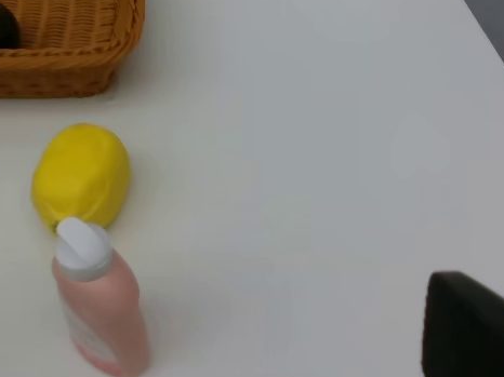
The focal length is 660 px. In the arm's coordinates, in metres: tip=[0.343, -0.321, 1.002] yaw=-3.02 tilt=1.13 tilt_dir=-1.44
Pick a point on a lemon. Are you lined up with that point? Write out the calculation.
Lemon: pixel (82, 172)
Spot straight below the gripper: below the picture
Gap right in the picture ≈ -0.057 m
Gap up in the picture ≈ 0.225 m
Picture right, in the arm's axes = (cos(yaw), sin(yaw)) = (cos(-3.02), sin(-3.02)) = (-0.993, -0.121)
Picture up, in the arm's axes = (-sin(yaw), cos(yaw)) = (0.121, -0.993)
Move = gap right · picture right + gap up · picture up = -0.057 · (-0.993, -0.121) + 0.225 · (0.121, -0.993) = (0.084, -0.217) m
Target = tip + move = (0.343, -0.321) + (0.084, -0.217) = (0.427, -0.538) m
Distance to move = √(0.084² + (-0.217)²) = 0.233 m
Lined up (within 0.02 m)? 0.233 ≥ 0.02, so no
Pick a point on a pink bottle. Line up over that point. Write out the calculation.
Pink bottle: pixel (97, 283)
Spot straight below the gripper: below the picture
Gap right in the picture ≈ -0.038 m
Gap up in the picture ≈ 0.112 m
Picture right, in the arm's axes = (cos(yaw), sin(yaw)) = (cos(-3.02), sin(-3.02)) = (-0.993, -0.121)
Picture up, in the arm's axes = (-sin(yaw), cos(yaw)) = (0.121, -0.993)
Move = gap right · picture right + gap up · picture up = -0.038 · (-0.993, -0.121) + 0.112 · (0.121, -0.993) = (0.051, -0.107) m
Target = tip + move = (0.343, -0.321) + (0.051, -0.107) = (0.394, -0.428) m
Distance to move = √(0.051² + (-0.107)²) = 0.119 m
Lined up before the move (within 0.02 m)? 0.119 ≥ 0.02, so no
